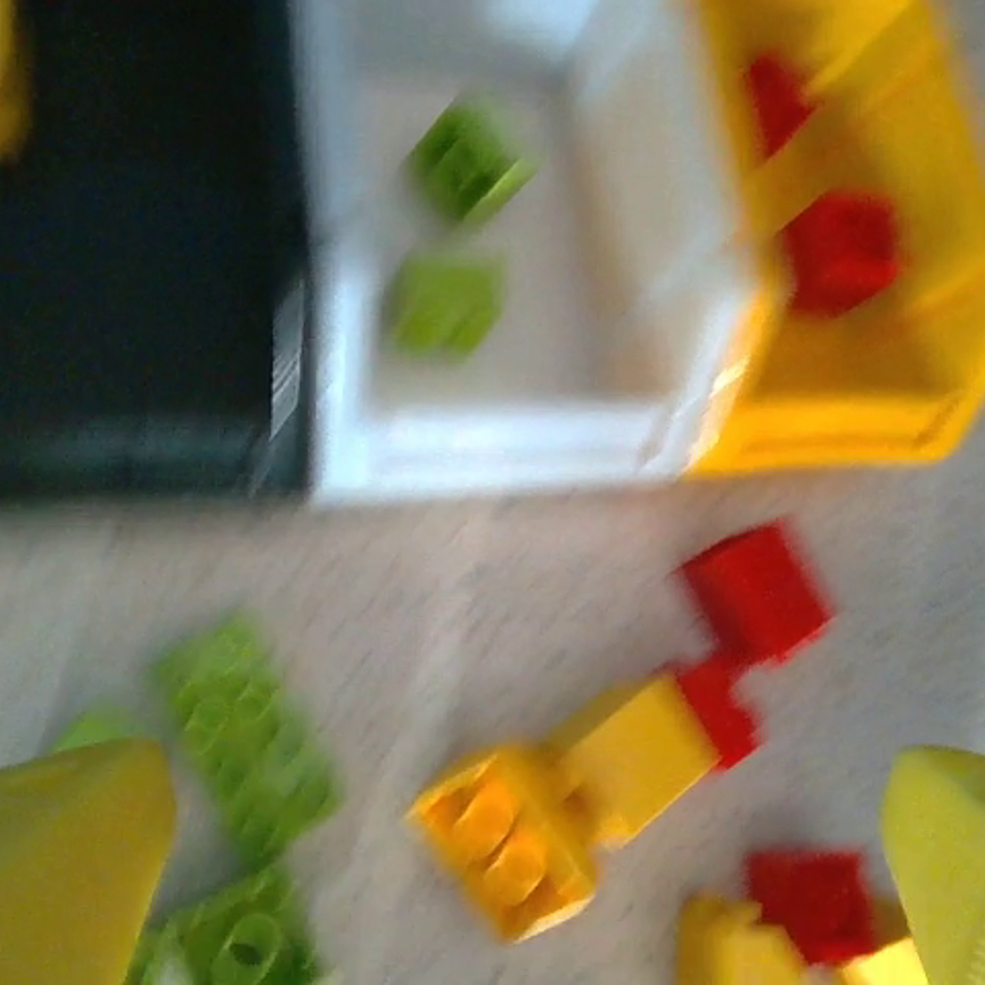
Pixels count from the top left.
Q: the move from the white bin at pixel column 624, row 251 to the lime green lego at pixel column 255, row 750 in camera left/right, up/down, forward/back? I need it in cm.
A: 11.0 centimetres left, then 15.5 centimetres down, then 5.8 centimetres back
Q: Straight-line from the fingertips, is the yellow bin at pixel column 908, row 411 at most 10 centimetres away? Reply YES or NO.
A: NO
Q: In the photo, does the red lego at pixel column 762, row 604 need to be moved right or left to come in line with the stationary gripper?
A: Left
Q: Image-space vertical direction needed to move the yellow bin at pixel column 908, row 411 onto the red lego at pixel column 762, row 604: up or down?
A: Down
